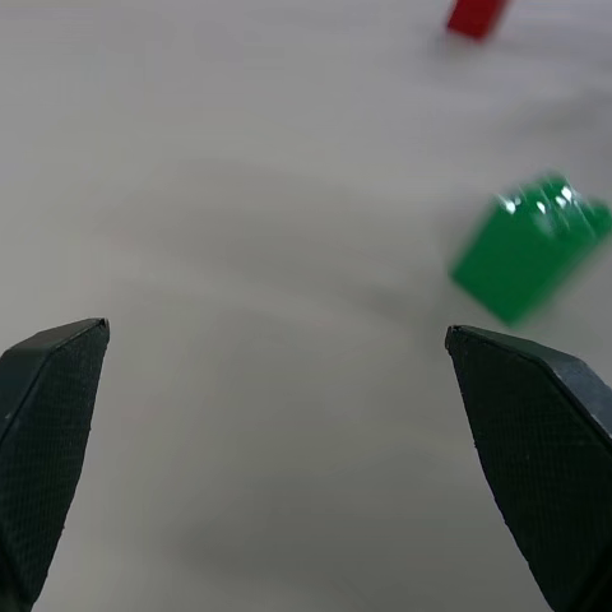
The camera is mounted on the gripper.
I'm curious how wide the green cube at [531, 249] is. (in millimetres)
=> The green cube at [531, 249]: about 35 mm.
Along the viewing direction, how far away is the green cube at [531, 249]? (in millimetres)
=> Maybe 170 mm.
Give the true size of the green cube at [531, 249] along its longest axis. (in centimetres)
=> I'd put the green cube at [531, 249] at 5.0 cm.
